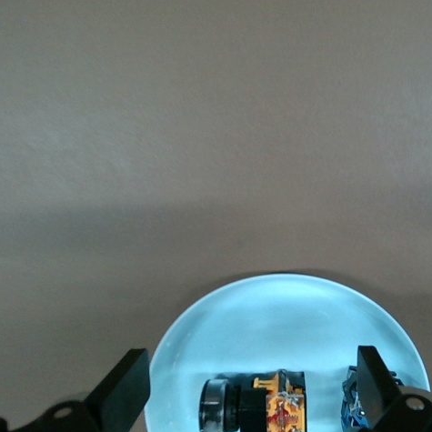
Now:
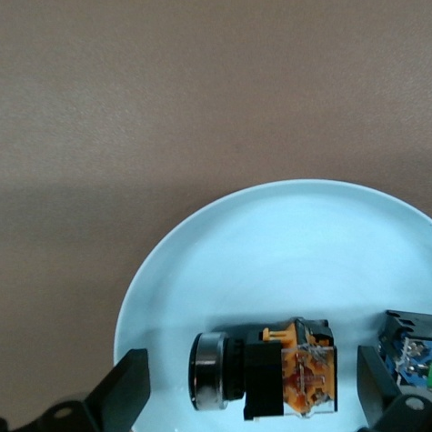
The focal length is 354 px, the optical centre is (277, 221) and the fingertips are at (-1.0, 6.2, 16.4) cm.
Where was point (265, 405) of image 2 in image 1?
out of view
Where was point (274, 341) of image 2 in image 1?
[261, 388]
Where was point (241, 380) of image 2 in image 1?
[236, 417]
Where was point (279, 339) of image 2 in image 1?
[265, 387]
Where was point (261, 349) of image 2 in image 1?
[252, 394]
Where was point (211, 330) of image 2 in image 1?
[217, 376]
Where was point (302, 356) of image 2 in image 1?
[281, 401]
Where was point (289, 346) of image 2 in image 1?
[272, 392]
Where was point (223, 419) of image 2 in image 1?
out of view
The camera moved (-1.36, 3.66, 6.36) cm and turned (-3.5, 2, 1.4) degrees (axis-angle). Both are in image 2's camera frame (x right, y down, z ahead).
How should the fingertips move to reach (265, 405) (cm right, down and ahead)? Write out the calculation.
In image 1: out of view, so can't triangulate
Depth: about 15.7 cm
Right of the camera = (x - centre x) * depth / focal length = (265 - 277) * 15.7 / 354 = -0.5 cm
Down from the camera = (y - centre y) * depth / focal length = (405 - 221) * 15.7 / 354 = 8.2 cm
From the fingertips = (right, down, depth) - fingertips = (-0.5, 8.2, 15.7) - (-1.0, 6.2, 16.4) = (0.5, 2.0, -0.7) cm
Between the fingers? no
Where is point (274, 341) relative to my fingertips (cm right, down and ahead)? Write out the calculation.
In image 1: (261, 388)
Lens distortion: small, but there's too little parallax to triangulate reliably
Depth: about 16.5 cm
Right of the camera = (x - centre x) * depth / focal length = (274 - 277) * 16.5 / 354 = -0.1 cm
Down from the camera = (y - centre y) * depth / focal length = (341 - 221) * 16.5 / 354 = 5.6 cm
From the fingertips = (right, down, depth) - fingertips = (-0.1, 5.6, 16.5) - (-1.0, 6.2, 16.4) = (0.9, -0.6, 0.1) cm
Between the fingers? yes
